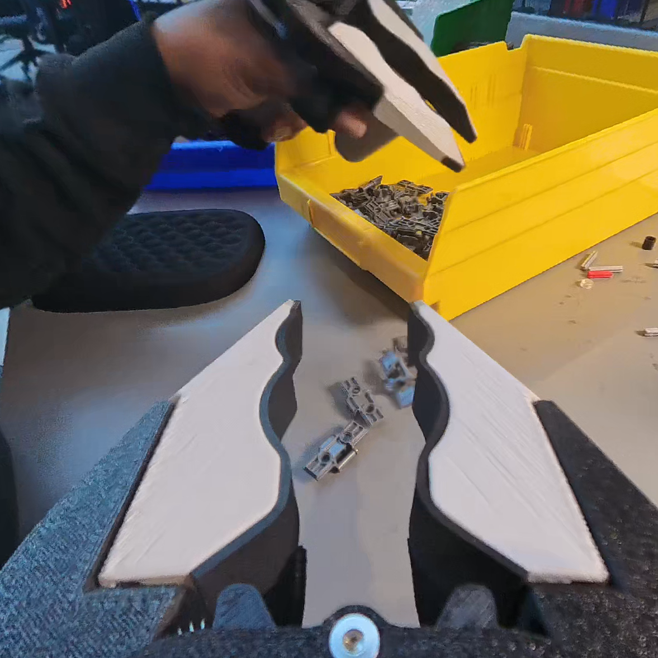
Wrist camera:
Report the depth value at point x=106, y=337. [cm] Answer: about 33.6cm
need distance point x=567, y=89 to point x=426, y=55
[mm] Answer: about 242mm
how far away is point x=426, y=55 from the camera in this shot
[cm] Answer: about 27.7cm
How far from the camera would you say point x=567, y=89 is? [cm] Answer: about 43.3cm
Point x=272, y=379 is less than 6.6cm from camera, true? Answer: no
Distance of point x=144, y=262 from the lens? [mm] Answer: about 366mm
